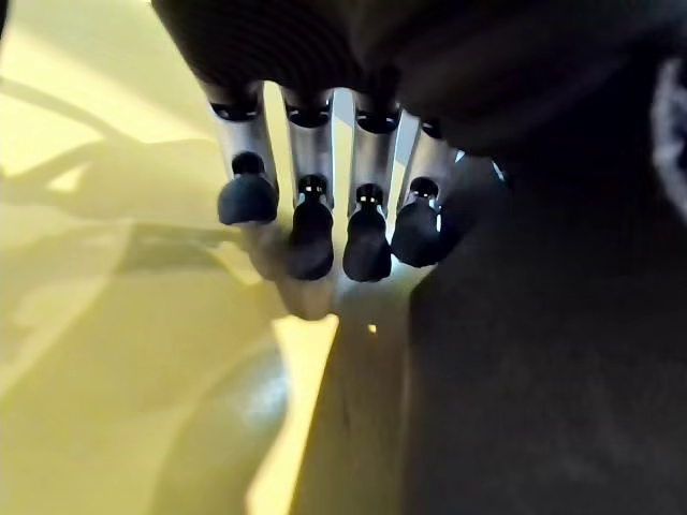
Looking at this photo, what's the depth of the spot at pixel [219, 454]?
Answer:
Roughly 0.082 m.
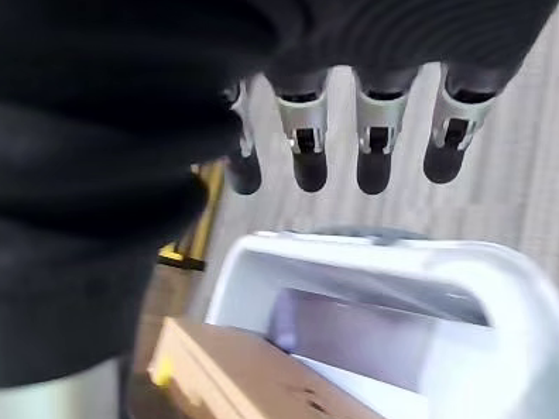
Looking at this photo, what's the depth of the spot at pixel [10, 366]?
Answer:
Roughly 0.080 m.
